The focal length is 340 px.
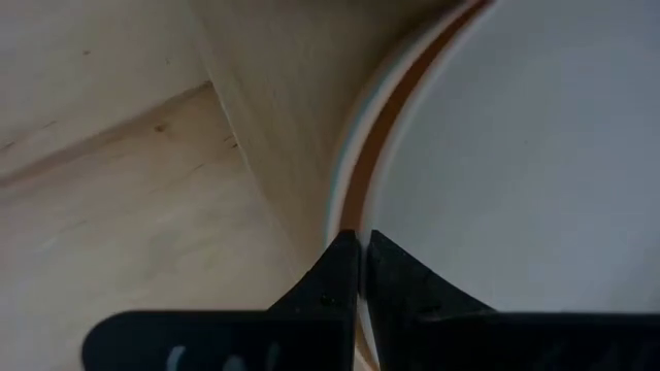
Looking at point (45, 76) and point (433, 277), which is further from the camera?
point (45, 76)

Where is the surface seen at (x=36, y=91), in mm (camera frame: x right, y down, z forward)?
(-117, -39, 131)

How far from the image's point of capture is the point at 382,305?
78 mm

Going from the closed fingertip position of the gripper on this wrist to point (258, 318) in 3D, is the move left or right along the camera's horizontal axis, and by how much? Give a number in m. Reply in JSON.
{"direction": "left", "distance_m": 0.018}

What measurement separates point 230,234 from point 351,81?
99mm

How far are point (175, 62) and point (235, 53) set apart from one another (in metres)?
0.025

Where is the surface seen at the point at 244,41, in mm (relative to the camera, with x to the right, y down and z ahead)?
(-38, -65, 146)

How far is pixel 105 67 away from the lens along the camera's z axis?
0.440ft

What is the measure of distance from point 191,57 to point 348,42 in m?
0.071

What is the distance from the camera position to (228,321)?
1.38 inches

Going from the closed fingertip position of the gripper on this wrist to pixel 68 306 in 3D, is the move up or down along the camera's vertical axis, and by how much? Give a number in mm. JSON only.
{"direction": "down", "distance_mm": 40}

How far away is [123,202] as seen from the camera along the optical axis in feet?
0.505

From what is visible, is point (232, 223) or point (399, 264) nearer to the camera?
point (399, 264)

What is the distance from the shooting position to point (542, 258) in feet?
0.514

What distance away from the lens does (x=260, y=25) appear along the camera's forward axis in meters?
0.146

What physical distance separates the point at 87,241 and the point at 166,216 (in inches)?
1.47

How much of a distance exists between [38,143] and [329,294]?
0.147 metres

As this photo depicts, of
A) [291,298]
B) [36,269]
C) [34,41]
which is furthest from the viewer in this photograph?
[36,269]

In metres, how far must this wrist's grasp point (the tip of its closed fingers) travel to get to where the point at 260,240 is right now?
0.085

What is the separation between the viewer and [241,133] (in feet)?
0.520

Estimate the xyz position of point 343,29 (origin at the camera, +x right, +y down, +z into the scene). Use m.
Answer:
(0.005, -0.075, 0.156)

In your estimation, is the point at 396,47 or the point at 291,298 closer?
the point at 291,298

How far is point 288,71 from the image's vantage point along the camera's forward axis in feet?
0.514

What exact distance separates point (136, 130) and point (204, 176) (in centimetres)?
3.5

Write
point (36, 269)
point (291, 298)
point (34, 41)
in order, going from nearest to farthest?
point (291, 298) < point (34, 41) < point (36, 269)

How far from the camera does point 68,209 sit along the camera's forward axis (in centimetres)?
14.8

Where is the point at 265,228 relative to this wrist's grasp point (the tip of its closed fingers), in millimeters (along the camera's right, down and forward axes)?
(-45, 2, 67)
